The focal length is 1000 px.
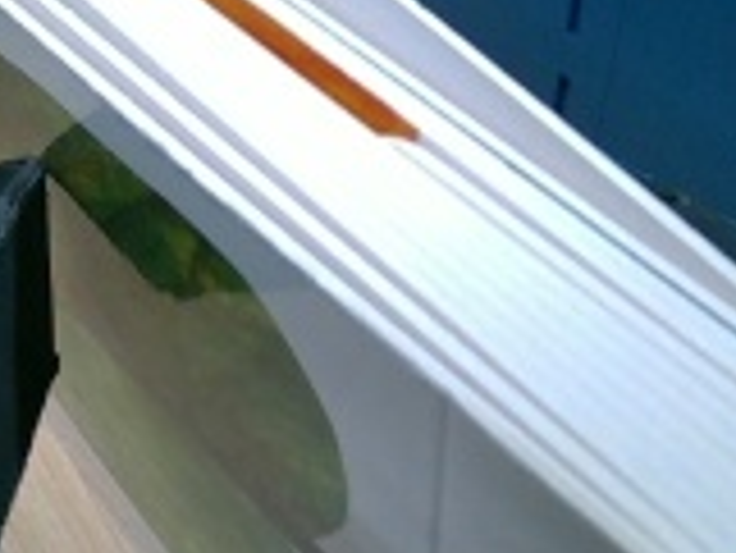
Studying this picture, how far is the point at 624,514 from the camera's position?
0.059m

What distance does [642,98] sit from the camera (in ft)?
0.694

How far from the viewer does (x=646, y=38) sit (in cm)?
20.3

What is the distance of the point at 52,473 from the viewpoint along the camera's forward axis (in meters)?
0.198

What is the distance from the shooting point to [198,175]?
0.250 ft

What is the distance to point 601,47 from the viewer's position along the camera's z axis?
0.212 metres

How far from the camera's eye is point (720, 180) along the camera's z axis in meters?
0.209

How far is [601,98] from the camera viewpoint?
8.64 inches
